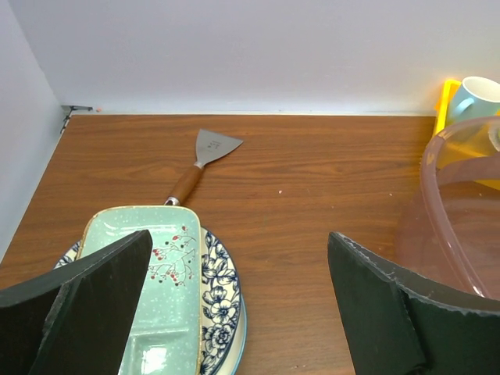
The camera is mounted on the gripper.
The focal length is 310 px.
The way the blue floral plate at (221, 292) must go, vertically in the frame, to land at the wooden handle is up.
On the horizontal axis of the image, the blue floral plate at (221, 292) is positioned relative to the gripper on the left.
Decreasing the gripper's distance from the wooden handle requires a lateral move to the left.
